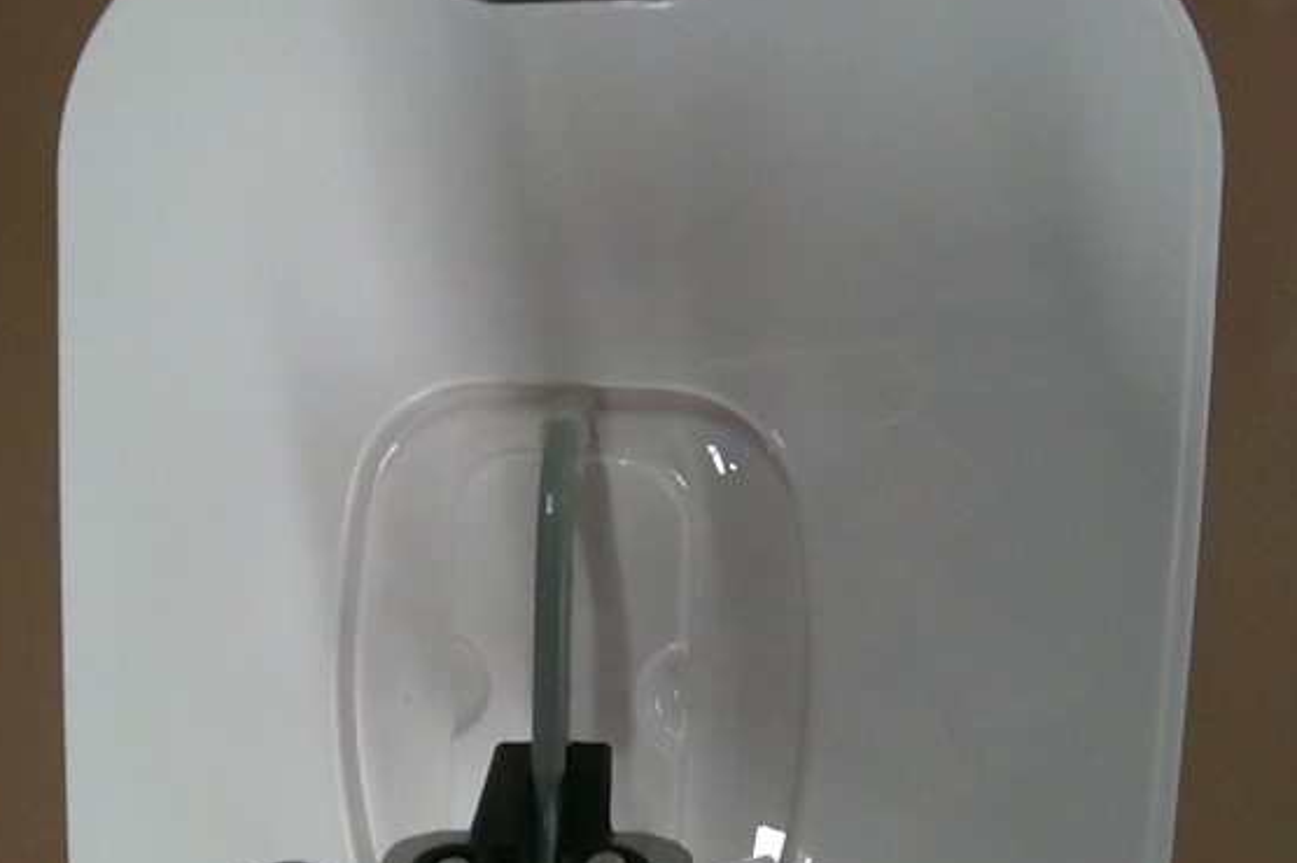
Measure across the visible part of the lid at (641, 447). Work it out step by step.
True size ≈ 24.0 cm
Endpoints: (61, 447), (1204, 447)
Size in pixels = 1204 − 61 = 1143 px
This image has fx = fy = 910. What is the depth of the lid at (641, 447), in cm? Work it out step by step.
Depth = focal length × true size ÷ size in pixels = 910 × 24.0 ÷ 1143 = 19.1 cm
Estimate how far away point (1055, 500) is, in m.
0.186
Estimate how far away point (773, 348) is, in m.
0.186
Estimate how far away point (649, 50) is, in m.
0.180
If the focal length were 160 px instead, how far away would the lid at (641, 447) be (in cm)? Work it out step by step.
Depth = focal length × true size ÷ size in pixels = 160 × 24.0 ÷ 1143 = 3.4 cm
